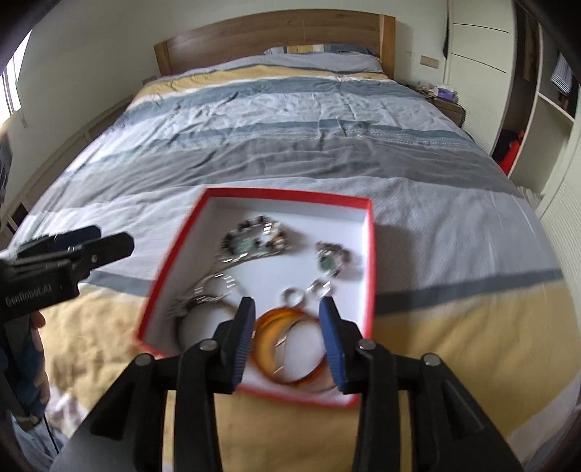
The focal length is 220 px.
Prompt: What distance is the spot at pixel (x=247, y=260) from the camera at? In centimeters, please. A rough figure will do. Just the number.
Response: 25

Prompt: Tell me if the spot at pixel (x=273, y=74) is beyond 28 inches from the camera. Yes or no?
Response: Yes.

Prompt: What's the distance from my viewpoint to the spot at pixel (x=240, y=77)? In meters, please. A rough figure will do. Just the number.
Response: 0.96

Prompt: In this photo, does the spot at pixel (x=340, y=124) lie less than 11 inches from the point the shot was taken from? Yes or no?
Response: No.

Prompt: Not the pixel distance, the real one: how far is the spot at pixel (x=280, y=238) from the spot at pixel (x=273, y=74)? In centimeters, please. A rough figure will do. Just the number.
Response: 115

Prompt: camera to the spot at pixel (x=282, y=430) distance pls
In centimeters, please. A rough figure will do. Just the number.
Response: 14

